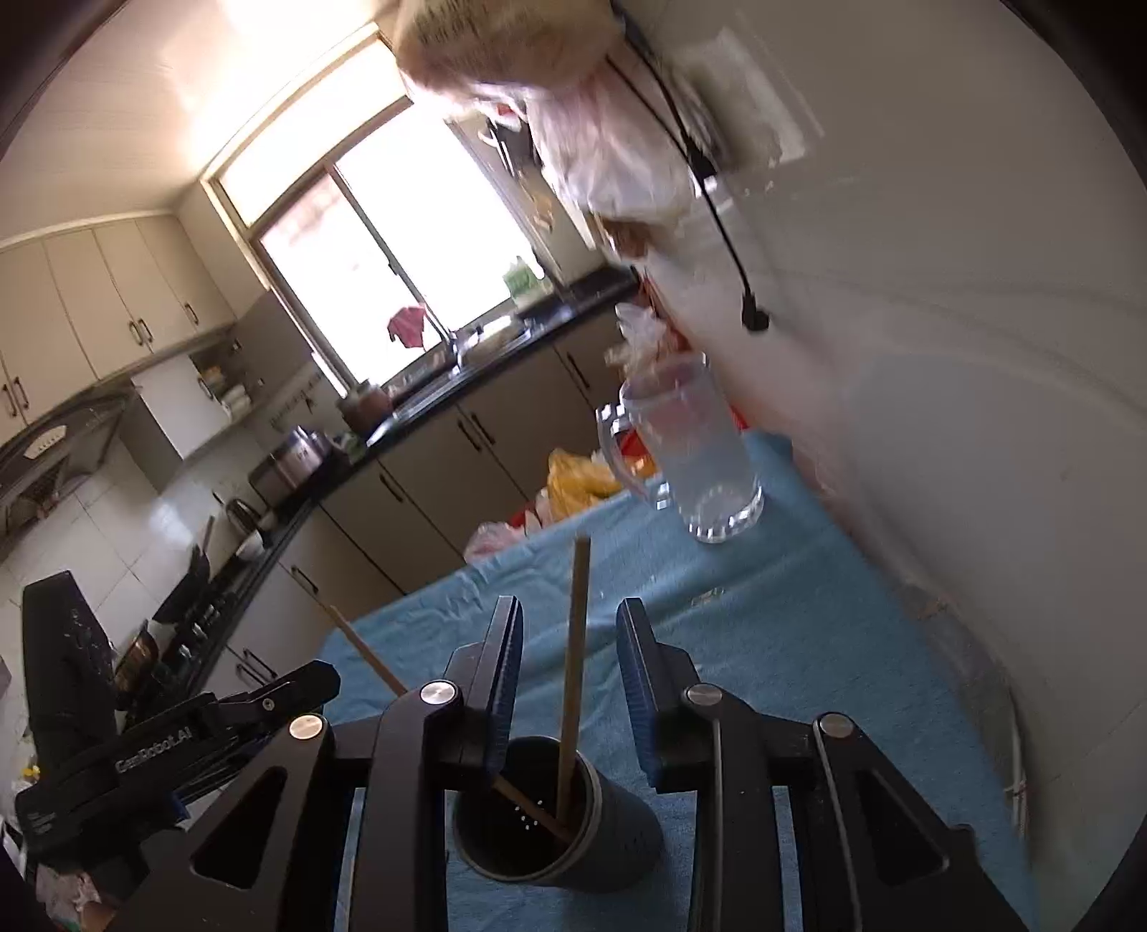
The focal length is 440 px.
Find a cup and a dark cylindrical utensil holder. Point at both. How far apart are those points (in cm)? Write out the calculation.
Cup: at (674, 402), depth: about 31.9 cm
Dark cylindrical utensil holder: at (615, 849), depth: about 16.5 cm
Offset in the image plane: about 25.1 cm
Depth offset = 31.9 - 16.5 = 15.4 cm
Distance = sqrt(offset in the image plane^2 + depth offset^2) = sqrt(25.1^2 + 15.4^2) = 29.4 cm
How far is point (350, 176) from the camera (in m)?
1.443
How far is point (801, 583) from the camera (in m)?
0.294
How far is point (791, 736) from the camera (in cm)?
6.3
